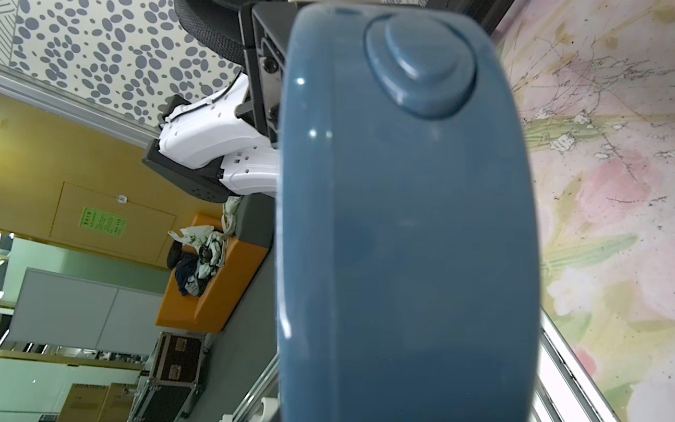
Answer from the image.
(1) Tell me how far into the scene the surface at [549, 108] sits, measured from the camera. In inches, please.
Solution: 15.0 inches
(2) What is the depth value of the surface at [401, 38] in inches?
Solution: 2.4 inches
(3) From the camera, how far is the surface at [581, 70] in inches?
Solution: 14.0 inches
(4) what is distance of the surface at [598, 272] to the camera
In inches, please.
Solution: 11.3 inches
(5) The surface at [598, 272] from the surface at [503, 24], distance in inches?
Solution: 15.0 inches
